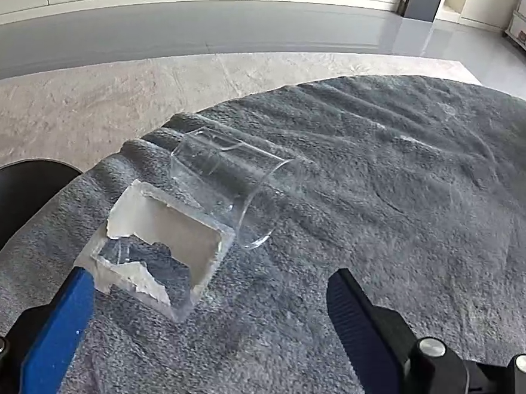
Which side of the image centre has room free of the torn container near <157, 248>, right or left?
A: left B: right
B
If every pixel's x were replaced by width minus x, which side would the torn container near <157, 248> land on, right or left?
A: right B: left
A
